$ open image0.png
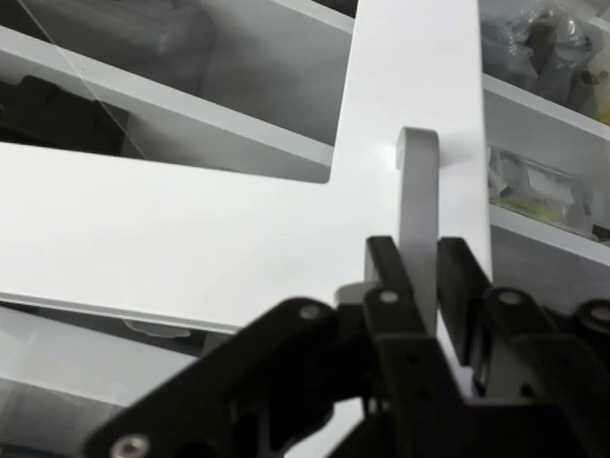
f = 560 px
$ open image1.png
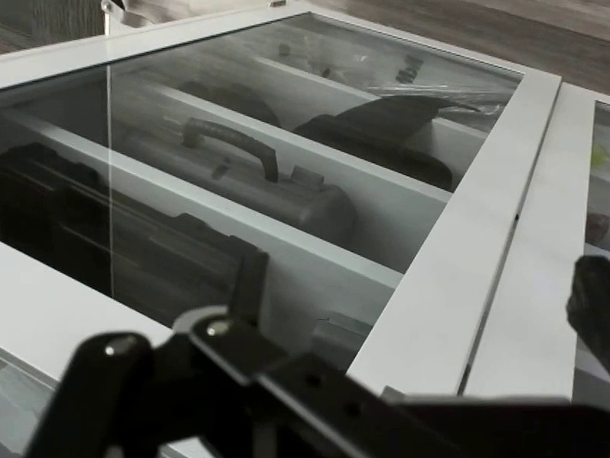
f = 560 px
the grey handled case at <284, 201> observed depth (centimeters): 69
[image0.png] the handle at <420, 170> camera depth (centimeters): 18
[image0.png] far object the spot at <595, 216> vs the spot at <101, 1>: spot at <595, 216>
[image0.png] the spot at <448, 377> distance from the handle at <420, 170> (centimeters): 10
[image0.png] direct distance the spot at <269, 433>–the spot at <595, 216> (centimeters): 79
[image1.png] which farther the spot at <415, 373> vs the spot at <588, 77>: spot at <588, 77>
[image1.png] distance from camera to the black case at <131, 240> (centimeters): 57
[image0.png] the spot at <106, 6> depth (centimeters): 59
